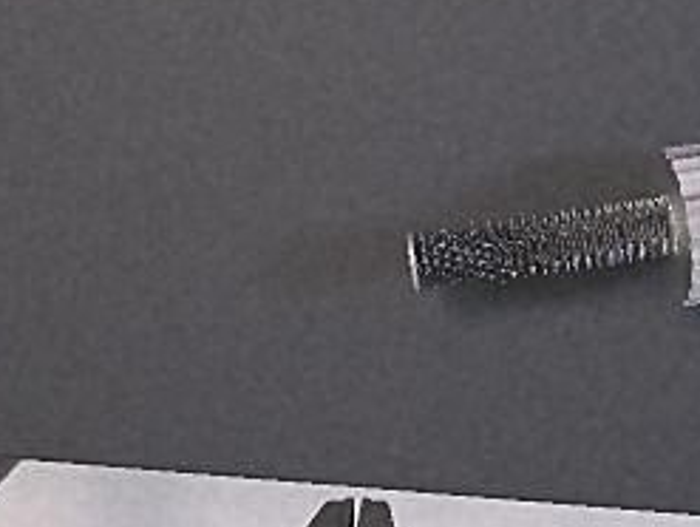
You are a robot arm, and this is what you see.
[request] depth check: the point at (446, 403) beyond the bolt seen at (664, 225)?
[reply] Yes.
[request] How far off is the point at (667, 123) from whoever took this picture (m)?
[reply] The depth is 0.166 metres.
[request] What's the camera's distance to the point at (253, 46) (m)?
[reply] Approximately 0.170 metres.
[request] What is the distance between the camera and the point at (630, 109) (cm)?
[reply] It's 16.6 centimetres away.
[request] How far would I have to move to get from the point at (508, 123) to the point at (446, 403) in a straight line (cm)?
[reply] Just about 5.9 centimetres.
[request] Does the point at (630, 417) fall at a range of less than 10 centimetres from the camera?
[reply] No.
